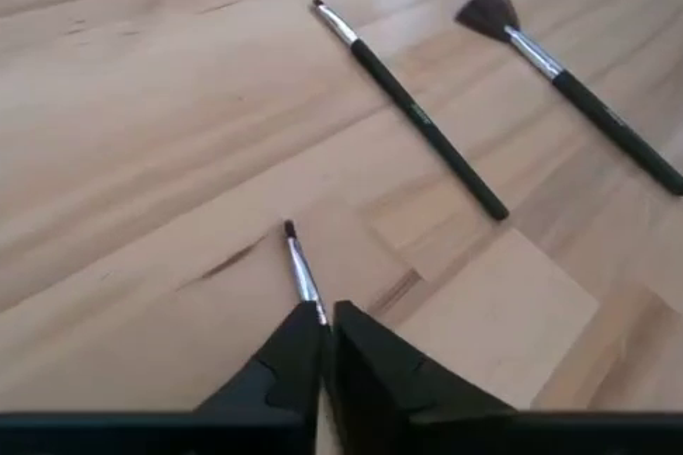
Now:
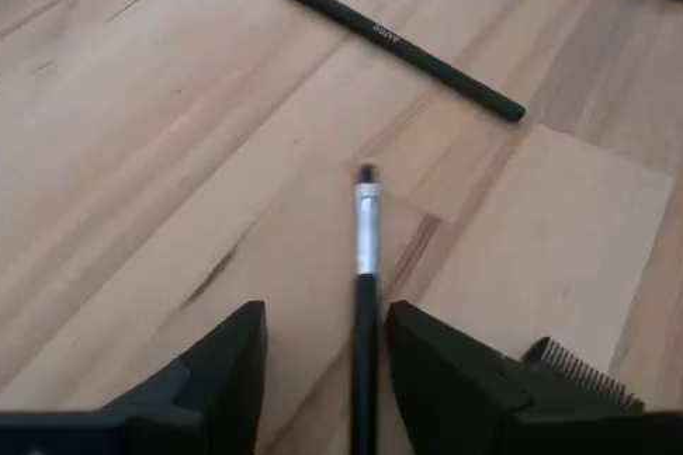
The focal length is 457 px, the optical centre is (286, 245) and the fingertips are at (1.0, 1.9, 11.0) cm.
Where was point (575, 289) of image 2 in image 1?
[505, 363]
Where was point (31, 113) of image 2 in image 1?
[109, 70]
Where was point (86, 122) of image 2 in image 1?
[154, 96]
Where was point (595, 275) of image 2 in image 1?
[522, 357]
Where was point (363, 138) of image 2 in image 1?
[378, 192]
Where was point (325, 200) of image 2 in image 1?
[336, 231]
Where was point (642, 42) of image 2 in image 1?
[608, 194]
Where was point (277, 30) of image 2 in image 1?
[334, 77]
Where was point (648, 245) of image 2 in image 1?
[566, 347]
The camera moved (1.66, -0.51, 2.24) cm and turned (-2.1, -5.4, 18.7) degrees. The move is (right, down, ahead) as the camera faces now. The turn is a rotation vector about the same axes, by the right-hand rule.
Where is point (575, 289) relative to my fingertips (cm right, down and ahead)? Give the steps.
In image 1: (505, 363)
Lens distortion: small
With the camera's turn undone = (505, 363) rotated by (2.1, 5.4, -18.7) degrees = (584, 265)
Disparity in y = 265 − 289 = -24 px
Pixels from centre = 265 − 245 = 20 px
Depth = (focal length × move down − pixels from centre × move ahead) / disparity = (457 × (-0.51) − 20 × 2.24) / (-24) = (-233.07 − 44.8) / (-24) = -277.87 / (-24) = 11.6 cm
Right of the camera = (x − centre x) × depth / focal length = (575 − 286) × 11.6 / 457 = 7.3 cm
Down from the camera = (y − centre y) × depth / focal length = (289 − 245) × 11.6 / 457 = 1.1 cm
From the fingertips = (right, down, depth) − fingertips = (7.3, 1.1, 11.6) − (1.0, 1.9, 11.0) = (6.3, -0.8, 0.6) cm
If I closed now, would that point be between the fingertips? no
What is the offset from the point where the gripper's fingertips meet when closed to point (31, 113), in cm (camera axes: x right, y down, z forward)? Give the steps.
In image 1: (109, 70)
Lens distortion: small
With the camera's turn undone = (109, 70) rotated by (2.1, 5.4, -18.7) degrees = (107, 116)
Disparity in x = 107 − 31 = 76 px
Pixels from centre = 107 − 286 = -179 px
Depth = (focal length × move right − pixels from centre × move ahead) / disparity = (457 × 1.66 − (-179) × 2.24) / 76 = (758.62 − (-400.96)) / 76 = 1159.58 / 76 = 15.3 cm
Right of the camera = (x − centre x) × depth / focal length = (31 − 286) × 15.3 / 457 = -8.5 cm
Down from the camera = (y − centre y) × depth / focal length = (113 − 245) × 15.3 / 457 = -4.4 cm
From the fingertips = (right, down, depth) − fingertips = (-8.5, -4.4, 15.3) − (1.0, 1.9, 11.0) = (-9.5, -6.3, 4.3) cm
If I closed now, would that point be between the fingertips? no
